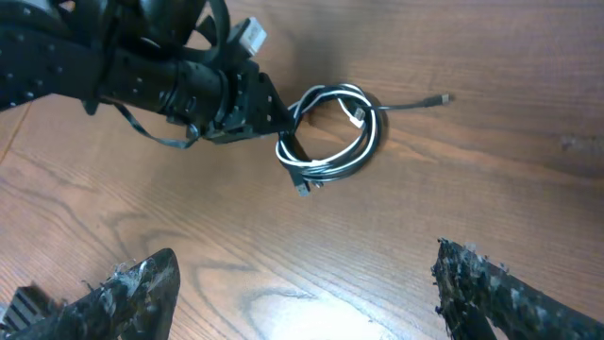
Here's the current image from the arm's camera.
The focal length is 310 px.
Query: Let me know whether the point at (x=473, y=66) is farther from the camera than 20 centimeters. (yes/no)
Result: yes
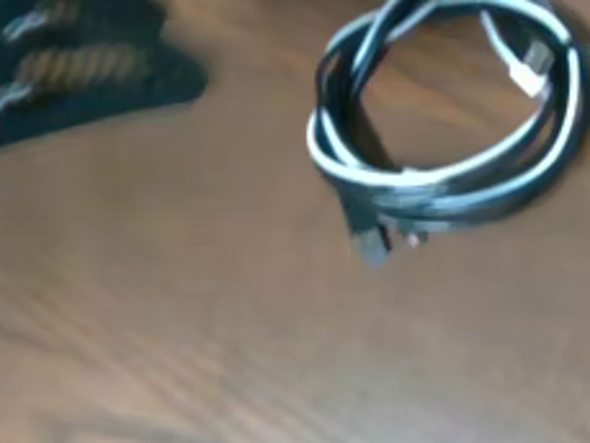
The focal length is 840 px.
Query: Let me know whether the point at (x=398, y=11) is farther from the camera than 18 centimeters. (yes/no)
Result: yes
